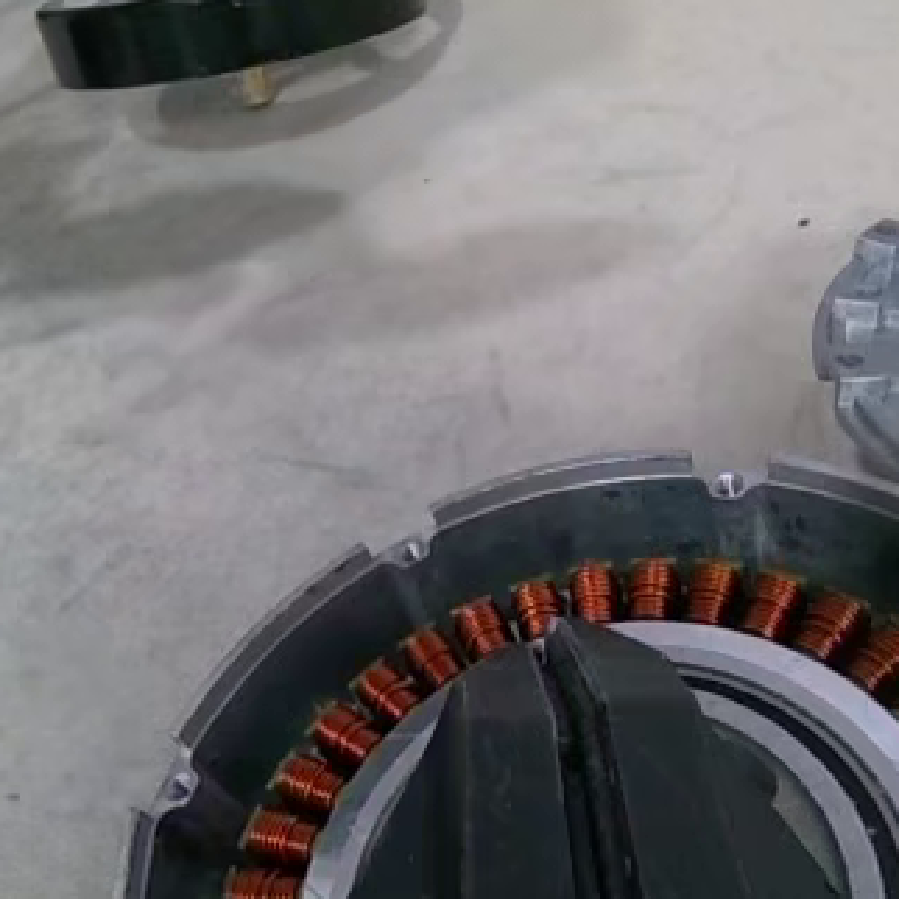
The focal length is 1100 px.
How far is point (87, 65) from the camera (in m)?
0.21
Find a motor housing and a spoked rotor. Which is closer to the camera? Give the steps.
Motor housing: at (691, 892), depth ≈ 6.3 cm
Spoked rotor: at (230, 9), depth ≈ 20.1 cm
Comparison: 6.3 < 20.1
Closer to the camera: motor housing
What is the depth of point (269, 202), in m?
0.22
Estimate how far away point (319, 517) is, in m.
0.16
